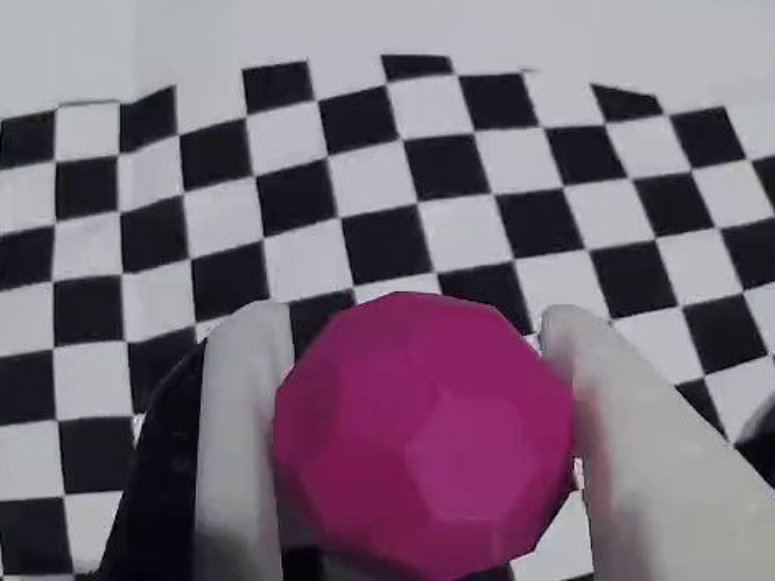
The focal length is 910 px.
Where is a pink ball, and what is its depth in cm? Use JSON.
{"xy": [422, 448], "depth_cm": 8.2}
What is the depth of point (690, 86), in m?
0.268
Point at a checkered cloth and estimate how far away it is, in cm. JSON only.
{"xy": [60, 250], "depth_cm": 22.3}
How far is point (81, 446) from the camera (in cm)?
19.0
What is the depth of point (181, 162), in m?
0.240
